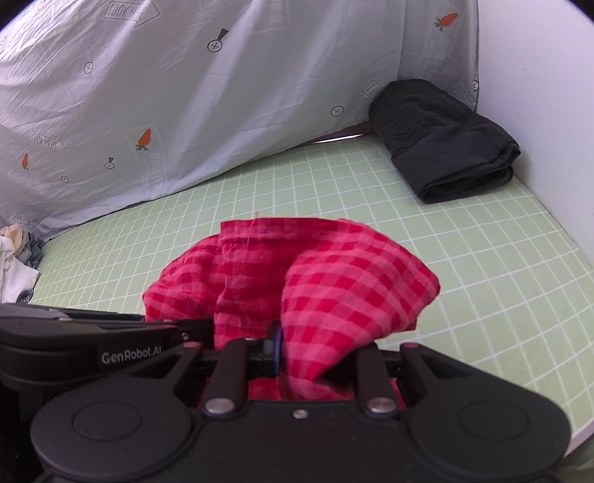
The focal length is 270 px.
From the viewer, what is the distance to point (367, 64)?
42.8 centimetres

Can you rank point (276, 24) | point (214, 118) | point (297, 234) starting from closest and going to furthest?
point (297, 234) → point (276, 24) → point (214, 118)

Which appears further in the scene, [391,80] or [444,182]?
[391,80]

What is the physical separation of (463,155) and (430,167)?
70mm

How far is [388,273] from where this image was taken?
0.372 feet

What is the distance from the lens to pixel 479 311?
262 millimetres

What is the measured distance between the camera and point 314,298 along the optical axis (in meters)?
0.104

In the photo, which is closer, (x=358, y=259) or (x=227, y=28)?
(x=358, y=259)

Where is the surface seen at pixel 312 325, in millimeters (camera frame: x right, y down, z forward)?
(3, 24, 96)

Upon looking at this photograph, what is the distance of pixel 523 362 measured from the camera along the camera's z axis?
206mm

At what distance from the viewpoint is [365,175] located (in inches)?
18.95

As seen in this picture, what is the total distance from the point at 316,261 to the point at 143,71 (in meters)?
0.564

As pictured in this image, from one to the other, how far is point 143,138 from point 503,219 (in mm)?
736

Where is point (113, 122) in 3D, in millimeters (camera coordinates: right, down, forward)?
(-435, -308, 465)

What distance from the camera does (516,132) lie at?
36.1cm

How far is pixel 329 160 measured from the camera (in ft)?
1.801

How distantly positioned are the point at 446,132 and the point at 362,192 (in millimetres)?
203

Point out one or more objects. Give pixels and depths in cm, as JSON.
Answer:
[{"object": "folded black garment", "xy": [445, 148], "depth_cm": 39.4}]
